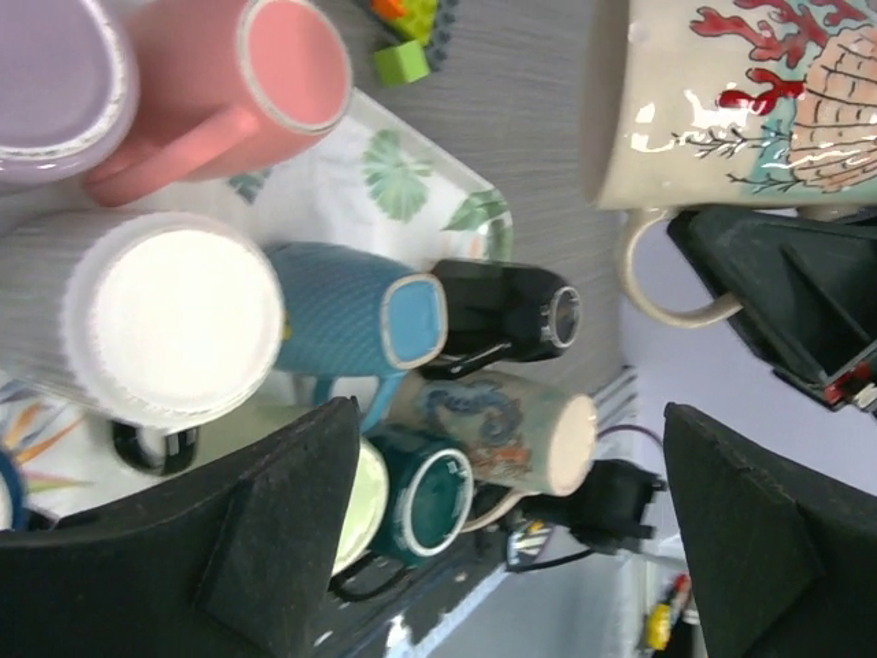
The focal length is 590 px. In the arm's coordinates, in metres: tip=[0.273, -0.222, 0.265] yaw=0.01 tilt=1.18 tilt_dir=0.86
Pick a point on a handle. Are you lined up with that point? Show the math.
Handle: pixel (121, 185)
Spot straight below the gripper: (193, 357)
Gap right in the picture ≈ -0.002 m
Gap up in the picture ≈ 0.068 m
Picture right, in the arm's axes = (cos(yaw), sin(yaw)) = (cos(0.01), sin(0.01)) = (1.000, 0.010)
Picture up, in the arm's axes = (-sin(yaw), cos(yaw)) = (-0.010, 1.000)
Move = gap right × picture right + gap up × picture up = -0.002 × (1.000, 0.010) + 0.068 × (-0.010, 1.000) = (-0.003, 0.068) m
New position = tip + move = (0.273, -0.222) + (-0.003, 0.068) = (0.270, -0.154) m
Length of the move = √((-0.003)² + 0.068²) = 0.068 m
Lined up (within 0.02 m)? 0.068 ≥ 0.02, so no
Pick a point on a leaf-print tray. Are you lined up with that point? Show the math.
Leaf-print tray: pixel (376, 192)
Spot straight below the gripper: (193, 357)
Gap right in the picture ≈ 0.190 m
Gap up in the picture ≈ 0.089 m
Picture right, in the arm's axes = (cos(yaw), sin(yaw)) = (cos(0.01), sin(0.01)) = (1.000, 0.010)
Picture up, in the arm's axes = (-sin(yaw), cos(yaw)) = (-0.010, 1.000)
Move = gap right × picture right + gap up × picture up = 0.190 × (1.000, 0.010) + 0.089 × (-0.010, 1.000) = (0.189, 0.091) m
New position = tip + move = (0.273, -0.222) + (0.189, 0.091) = (0.462, -0.131) m
Length of the move = √(0.189² + 0.091²) = 0.210 m
Lined up (within 0.02 m)? 0.210 ≥ 0.02, so no
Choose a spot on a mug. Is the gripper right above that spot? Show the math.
Mug: pixel (774, 103)
Spot straight below the gripper: (193, 357)
Gap right in the picture ≈ 0.087 m
Gap up in the picture ≈ 0.087 m
Picture right, in the arm's axes = (cos(yaw), sin(yaw)) = (cos(0.01), sin(0.01)) = (1.000, 0.010)
Picture up, in the arm's axes = (-sin(yaw), cos(yaw)) = (-0.010, 1.000)
Move = gap right × picture right + gap up × picture up = 0.087 × (1.000, 0.010) + 0.087 × (-0.010, 1.000) = (0.086, 0.088) m
New position = tip + move = (0.273, -0.222) + (0.086, 0.088) = (0.359, -0.134) m
Length of the move = √(0.086² + 0.088²) = 0.123 m
Lined up (within 0.02 m)? 0.123 ≥ 0.02, so no
